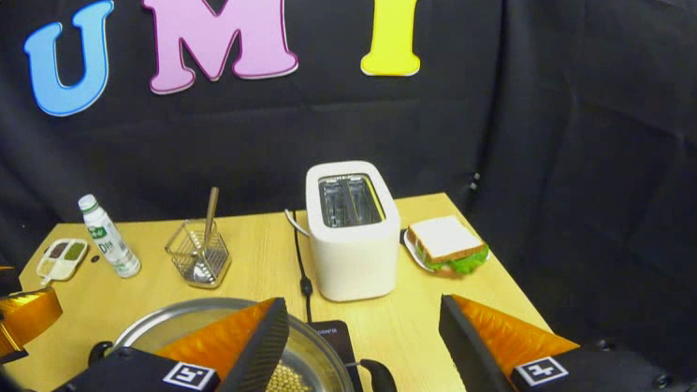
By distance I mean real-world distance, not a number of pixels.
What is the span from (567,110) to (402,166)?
50.7cm

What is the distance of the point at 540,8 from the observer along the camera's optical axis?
55.2cm

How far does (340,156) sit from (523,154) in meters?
0.533

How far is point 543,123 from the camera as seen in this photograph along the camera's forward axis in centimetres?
67.7

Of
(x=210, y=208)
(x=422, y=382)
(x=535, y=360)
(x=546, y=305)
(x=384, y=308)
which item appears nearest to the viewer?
(x=535, y=360)

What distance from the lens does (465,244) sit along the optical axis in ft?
1.513

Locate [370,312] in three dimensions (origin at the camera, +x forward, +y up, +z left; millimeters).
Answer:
(428, -202, -31)

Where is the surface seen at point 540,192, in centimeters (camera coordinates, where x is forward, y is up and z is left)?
(72.9, 0.1, -54.2)

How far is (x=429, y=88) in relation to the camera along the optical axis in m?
0.743

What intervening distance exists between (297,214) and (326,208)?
0.893 feet

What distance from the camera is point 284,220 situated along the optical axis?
66.6 centimetres

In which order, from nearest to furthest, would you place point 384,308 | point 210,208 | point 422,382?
point 422,382, point 384,308, point 210,208

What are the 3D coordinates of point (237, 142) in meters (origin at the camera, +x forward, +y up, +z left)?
(0.711, 0.148, 0.282)

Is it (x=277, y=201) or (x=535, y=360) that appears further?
(x=277, y=201)

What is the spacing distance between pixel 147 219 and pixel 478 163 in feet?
3.515

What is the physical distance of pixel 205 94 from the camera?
62.3 centimetres

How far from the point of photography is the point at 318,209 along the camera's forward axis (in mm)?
418

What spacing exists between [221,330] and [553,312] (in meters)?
0.977

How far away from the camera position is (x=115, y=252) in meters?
0.447

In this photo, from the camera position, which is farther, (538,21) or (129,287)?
(538,21)

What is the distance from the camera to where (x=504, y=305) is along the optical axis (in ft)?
1.298

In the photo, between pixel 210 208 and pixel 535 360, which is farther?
pixel 210 208

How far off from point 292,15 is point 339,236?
56.9 cm
